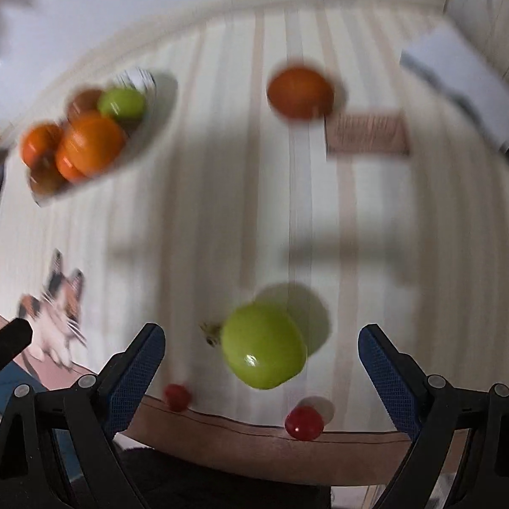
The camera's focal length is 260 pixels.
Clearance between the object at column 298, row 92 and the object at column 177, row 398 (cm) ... 24.3
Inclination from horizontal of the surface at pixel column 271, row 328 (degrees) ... 28
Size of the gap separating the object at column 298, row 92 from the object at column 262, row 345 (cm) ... 14.3
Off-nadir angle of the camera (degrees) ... 18
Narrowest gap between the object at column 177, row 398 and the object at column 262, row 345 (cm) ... 7.6
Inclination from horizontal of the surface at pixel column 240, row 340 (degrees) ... 22
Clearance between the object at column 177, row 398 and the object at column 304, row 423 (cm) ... 8.9
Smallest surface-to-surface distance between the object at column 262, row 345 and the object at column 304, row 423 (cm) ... 3.4
